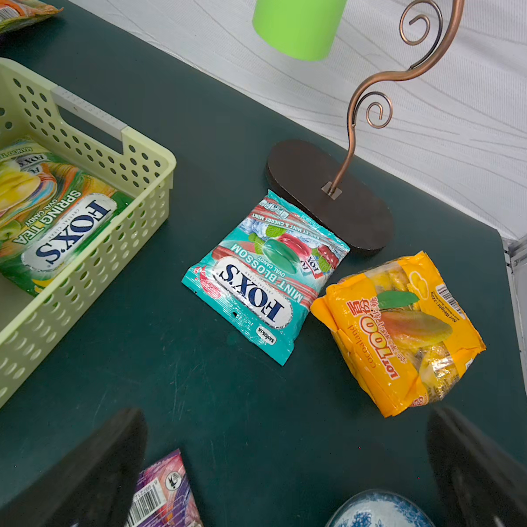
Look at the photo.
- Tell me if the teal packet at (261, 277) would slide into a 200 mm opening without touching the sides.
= yep
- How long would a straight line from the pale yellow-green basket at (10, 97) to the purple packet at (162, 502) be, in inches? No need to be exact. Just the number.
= 15
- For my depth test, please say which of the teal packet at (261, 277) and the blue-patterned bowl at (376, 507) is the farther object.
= teal packet
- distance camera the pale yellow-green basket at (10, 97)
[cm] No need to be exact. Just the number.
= 30
